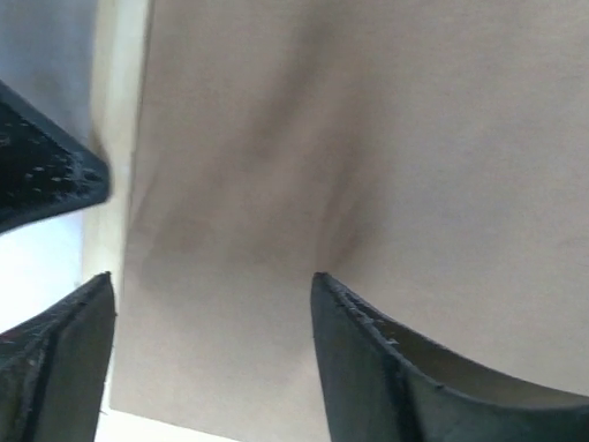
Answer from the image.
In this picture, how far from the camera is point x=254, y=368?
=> Close to 18.2 cm.
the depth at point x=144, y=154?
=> Roughly 14.8 cm.
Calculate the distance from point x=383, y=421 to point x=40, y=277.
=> Around 14.7 cm, point to point.
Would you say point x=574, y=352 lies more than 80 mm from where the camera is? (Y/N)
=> Y
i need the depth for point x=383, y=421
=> Looks like 8.7 cm.
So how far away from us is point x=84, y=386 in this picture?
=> Somewhere near 10.7 cm.
